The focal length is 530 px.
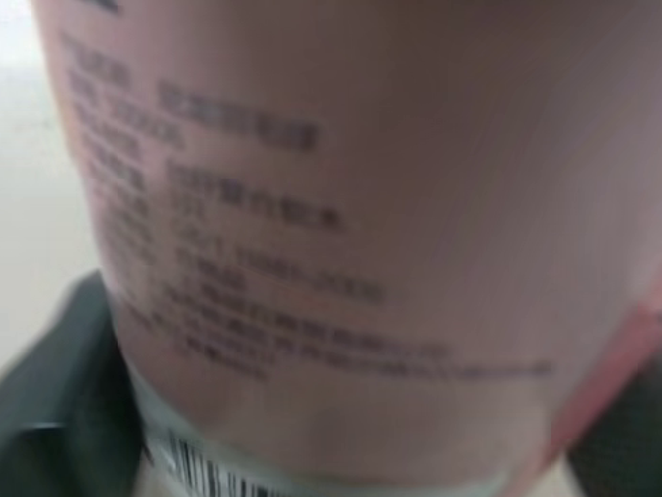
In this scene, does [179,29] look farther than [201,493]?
No

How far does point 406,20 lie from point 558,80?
0.039ft

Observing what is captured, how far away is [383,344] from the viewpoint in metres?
0.051

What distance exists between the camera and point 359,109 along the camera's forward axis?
4.0 cm

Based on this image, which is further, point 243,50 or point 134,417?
point 134,417

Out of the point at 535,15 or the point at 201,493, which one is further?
the point at 201,493

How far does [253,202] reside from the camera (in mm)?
46

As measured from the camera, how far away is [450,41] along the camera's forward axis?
0.122ft

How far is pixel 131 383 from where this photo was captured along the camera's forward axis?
0.062 meters

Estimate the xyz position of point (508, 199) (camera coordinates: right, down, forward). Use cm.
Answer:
(1.4, -0.4, 4.3)

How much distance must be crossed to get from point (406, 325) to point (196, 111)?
2.7 cm

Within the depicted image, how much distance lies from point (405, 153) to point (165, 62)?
0.021 m

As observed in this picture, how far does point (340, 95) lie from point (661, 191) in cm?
2.8

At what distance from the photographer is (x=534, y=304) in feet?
0.162

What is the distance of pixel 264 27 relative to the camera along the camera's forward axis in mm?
38

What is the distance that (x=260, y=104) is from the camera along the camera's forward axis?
0.041 m

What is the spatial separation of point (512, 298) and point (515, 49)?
2.1 centimetres

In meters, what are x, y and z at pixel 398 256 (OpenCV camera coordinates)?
(0.006, 0.001, 0.046)

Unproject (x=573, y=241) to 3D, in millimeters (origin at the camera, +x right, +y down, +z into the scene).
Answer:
(20, -1, 46)

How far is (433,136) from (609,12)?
14 millimetres

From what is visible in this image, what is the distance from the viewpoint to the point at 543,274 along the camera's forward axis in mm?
47
